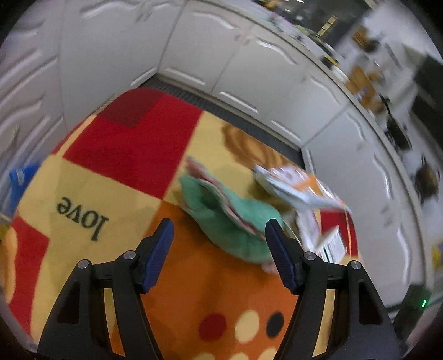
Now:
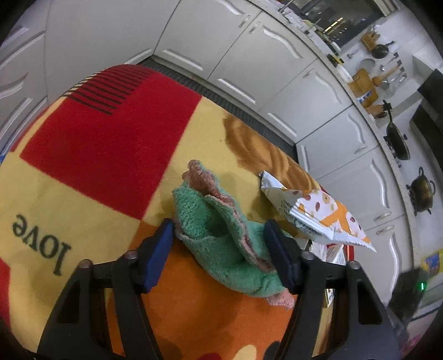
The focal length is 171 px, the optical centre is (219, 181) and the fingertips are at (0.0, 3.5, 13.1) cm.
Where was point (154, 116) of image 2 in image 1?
[166, 128]
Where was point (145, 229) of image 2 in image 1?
[164, 206]
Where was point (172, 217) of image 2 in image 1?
[181, 197]
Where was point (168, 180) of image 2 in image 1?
[180, 172]
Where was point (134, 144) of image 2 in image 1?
[152, 148]
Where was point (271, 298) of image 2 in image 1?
[265, 263]
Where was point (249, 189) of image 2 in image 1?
[243, 178]
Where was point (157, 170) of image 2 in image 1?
[171, 165]
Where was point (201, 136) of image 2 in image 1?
[204, 141]
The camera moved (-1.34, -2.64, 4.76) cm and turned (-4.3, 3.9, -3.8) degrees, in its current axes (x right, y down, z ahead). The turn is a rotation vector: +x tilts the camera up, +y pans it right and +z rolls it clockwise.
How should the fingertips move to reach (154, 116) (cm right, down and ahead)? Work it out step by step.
Match in image 1: (166, 128)
Lens distortion: too large to triangulate
Estimated depth: about 15.3 cm
Right of the camera: about -6.5 cm
Down from the camera: about -6.5 cm
From the fingertips = (right, down, depth) - fingertips = (-6.5, -6.5, 15.3) - (0.0, 3.5, 13.1) = (-6.5, -10.0, 2.2) cm
Would the fingertips close on that exact spot? no
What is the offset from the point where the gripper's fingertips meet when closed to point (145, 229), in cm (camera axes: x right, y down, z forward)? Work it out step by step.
Match in image 1: (164, 206)
Lens distortion: too large to triangulate
Estimated depth: about 11.1 cm
Right of the camera: about -5.3 cm
Down from the camera: about 3.5 cm
From the fingertips = (right, down, depth) - fingertips = (-5.3, 3.5, 11.1) - (0.0, 3.5, 13.1) = (-5.3, 0.0, -2.0) cm
Would the fingertips close on that exact spot? no
